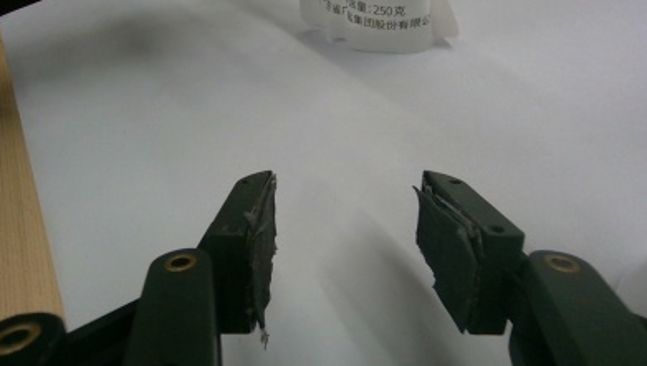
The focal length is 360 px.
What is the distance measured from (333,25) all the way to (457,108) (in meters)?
0.085

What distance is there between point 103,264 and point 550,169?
180mm

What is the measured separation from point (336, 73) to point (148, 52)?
0.429 feet

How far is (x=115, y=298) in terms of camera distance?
0.130 metres

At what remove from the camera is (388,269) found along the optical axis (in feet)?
0.414

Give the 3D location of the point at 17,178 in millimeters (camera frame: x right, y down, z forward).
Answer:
(-172, -3, 198)

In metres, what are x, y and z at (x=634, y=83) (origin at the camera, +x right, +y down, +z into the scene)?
(0.140, -0.045, 0.163)

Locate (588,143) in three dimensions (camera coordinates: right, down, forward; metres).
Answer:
(0.107, -0.016, 0.147)

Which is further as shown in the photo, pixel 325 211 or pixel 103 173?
pixel 103 173

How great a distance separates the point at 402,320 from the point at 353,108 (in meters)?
0.102

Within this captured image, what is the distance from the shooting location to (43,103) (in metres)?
0.210

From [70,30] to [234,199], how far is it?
0.275 m

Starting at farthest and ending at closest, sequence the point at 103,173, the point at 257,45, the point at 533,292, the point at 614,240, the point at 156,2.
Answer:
1. the point at 156,2
2. the point at 257,45
3. the point at 103,173
4. the point at 614,240
5. the point at 533,292

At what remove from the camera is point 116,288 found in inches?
5.23

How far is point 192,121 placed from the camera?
0.185 metres

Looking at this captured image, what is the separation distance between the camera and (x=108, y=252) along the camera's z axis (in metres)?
0.143

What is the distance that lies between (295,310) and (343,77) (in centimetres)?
12.4

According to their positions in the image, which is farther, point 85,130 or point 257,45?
point 257,45

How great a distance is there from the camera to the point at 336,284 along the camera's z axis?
0.125 m

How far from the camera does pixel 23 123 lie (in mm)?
201

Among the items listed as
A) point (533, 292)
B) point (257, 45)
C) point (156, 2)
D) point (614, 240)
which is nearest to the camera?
point (533, 292)

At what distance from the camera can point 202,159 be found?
16.8 cm

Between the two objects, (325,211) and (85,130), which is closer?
(325,211)
